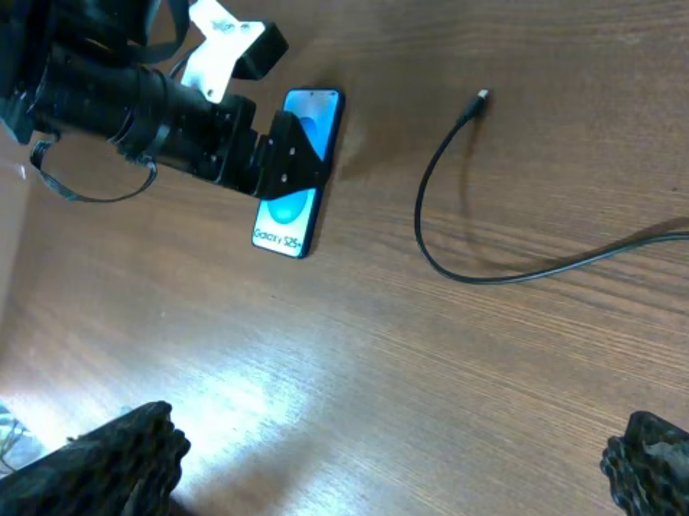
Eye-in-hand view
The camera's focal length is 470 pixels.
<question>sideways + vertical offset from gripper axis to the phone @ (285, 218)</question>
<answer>Move the gripper 4 inches to the left and 3 inches down.</answer>
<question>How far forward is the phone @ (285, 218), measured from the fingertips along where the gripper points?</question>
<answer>I'd say 14 inches.</answer>
